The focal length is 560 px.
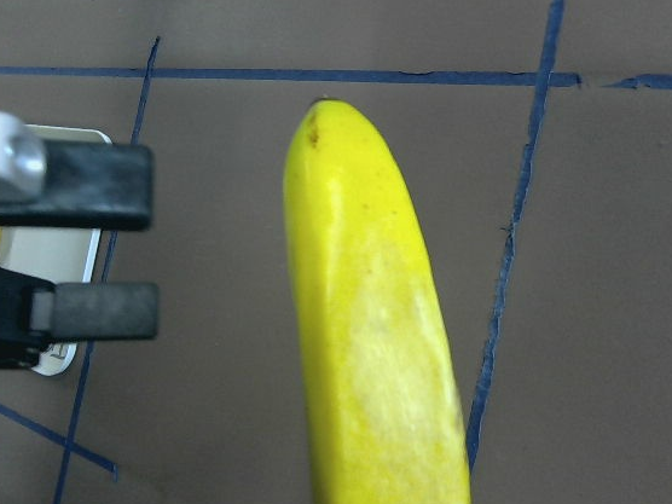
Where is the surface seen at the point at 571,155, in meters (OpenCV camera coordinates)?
(0.162, -0.067, 0.386)

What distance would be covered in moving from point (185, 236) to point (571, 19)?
0.375 m

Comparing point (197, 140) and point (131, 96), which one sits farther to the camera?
point (131, 96)

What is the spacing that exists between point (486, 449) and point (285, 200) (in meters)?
0.306

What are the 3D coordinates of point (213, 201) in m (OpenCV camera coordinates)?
(-0.116, -0.048, 0.529)

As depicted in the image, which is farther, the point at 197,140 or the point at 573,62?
the point at 197,140

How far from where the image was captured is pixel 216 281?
51.7 centimetres

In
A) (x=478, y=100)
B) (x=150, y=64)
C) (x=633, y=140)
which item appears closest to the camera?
(x=633, y=140)

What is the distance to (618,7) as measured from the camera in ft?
1.254

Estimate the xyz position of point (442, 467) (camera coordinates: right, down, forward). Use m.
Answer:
(0.025, 0.050, 0.129)

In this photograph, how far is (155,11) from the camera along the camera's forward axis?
1.952ft

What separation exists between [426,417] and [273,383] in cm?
36.1

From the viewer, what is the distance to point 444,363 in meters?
0.137

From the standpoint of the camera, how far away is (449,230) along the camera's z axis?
0.420 meters

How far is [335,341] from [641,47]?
35.3 centimetres

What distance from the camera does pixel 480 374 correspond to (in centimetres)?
39.8

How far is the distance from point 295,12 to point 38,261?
0.402 m

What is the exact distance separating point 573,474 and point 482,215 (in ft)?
0.599

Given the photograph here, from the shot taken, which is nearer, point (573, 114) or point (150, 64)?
point (573, 114)

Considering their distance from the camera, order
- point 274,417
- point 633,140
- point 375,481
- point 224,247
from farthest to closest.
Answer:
point 224,247 > point 274,417 > point 633,140 > point 375,481

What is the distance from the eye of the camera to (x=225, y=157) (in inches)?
20.81

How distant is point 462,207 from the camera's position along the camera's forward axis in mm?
417

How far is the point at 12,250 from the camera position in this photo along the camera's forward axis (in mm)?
660
